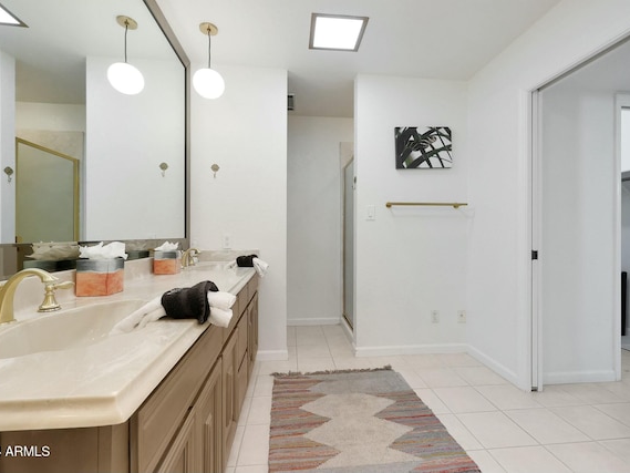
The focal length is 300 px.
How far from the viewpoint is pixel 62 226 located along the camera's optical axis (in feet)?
3.76

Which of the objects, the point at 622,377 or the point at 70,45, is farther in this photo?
the point at 622,377

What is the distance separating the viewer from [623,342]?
2.72 metres

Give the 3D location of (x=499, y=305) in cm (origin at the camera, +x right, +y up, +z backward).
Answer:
(138, -51, -219)

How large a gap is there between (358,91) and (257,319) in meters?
2.05

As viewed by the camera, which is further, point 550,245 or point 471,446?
point 550,245

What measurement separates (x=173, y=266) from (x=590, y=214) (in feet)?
9.08

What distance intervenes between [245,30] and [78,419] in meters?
2.28

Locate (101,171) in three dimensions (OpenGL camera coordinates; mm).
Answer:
(-936, 287, -1351)

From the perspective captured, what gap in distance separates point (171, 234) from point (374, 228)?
1.58 metres

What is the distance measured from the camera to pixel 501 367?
216 cm

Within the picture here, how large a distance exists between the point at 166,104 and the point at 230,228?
3.18 ft

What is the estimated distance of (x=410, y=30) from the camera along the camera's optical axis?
2001mm

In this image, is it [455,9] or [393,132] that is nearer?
[455,9]

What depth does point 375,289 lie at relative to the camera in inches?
101

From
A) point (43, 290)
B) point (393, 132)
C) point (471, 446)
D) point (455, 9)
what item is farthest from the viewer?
point (393, 132)

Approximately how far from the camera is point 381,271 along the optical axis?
101 inches

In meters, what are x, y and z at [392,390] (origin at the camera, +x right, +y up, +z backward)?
(0.51, -1.01, -1.95)

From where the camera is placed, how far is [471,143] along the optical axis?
2573mm

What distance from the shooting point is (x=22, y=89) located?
3.07 ft

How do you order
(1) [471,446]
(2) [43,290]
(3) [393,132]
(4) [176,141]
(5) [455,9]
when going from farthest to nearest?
(3) [393,132] → (4) [176,141] → (5) [455,9] → (1) [471,446] → (2) [43,290]

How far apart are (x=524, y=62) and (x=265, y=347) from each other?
9.27ft

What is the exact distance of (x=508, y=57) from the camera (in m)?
2.14
